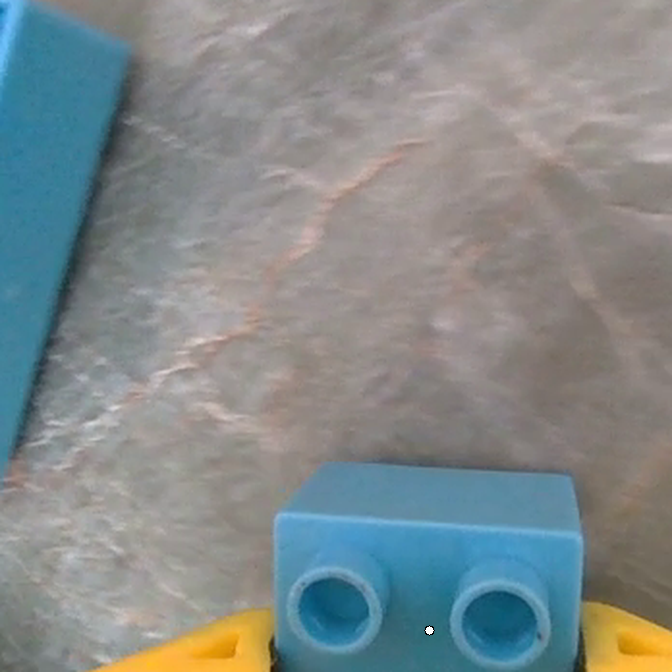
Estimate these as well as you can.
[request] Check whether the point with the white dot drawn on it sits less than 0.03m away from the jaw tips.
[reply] yes
